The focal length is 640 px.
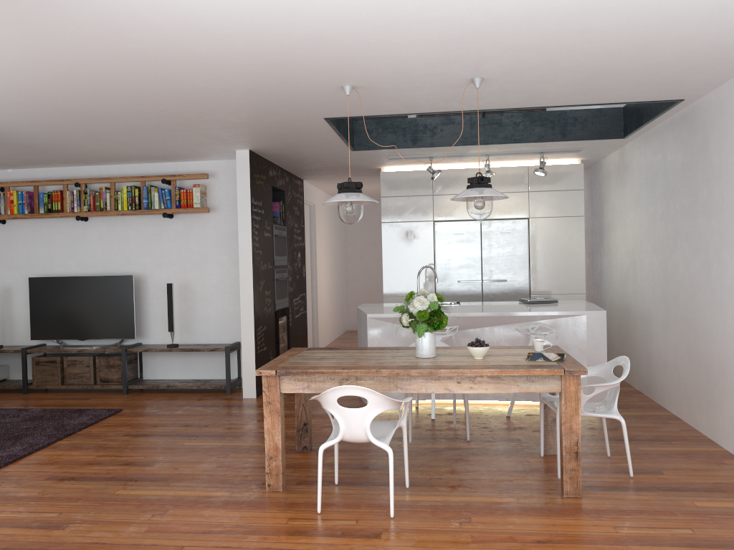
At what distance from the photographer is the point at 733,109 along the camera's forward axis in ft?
13.7

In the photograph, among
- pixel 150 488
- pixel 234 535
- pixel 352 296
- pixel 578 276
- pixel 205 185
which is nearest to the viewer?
pixel 234 535

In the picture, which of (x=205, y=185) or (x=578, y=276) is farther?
(x=578, y=276)

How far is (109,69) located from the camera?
3.68m

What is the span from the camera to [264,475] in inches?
161

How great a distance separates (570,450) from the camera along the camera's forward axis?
358cm

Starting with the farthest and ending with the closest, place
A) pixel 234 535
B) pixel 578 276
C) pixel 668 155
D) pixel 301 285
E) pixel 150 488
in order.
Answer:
pixel 301 285 → pixel 578 276 → pixel 668 155 → pixel 150 488 → pixel 234 535

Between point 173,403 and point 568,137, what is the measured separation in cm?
471

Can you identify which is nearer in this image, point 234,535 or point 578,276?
point 234,535

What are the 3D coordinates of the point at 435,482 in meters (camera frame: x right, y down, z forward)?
(0.42, 1.27, 3.89)

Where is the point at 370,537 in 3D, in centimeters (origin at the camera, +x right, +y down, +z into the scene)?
(2, 130, 313)

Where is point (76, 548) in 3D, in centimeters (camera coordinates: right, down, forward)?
(-141, 133, 309)

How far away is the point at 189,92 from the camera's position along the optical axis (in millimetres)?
4206

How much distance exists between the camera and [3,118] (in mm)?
4799

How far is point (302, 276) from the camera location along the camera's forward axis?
864cm

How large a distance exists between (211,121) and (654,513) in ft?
13.4

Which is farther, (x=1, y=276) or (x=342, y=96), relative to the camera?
(x=1, y=276)

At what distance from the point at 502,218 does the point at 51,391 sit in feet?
18.1

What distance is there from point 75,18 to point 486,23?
6.30ft

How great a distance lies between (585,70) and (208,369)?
4.98 metres

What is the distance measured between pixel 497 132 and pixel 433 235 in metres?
1.70

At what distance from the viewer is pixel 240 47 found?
3.35 metres

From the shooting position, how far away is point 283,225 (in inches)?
301
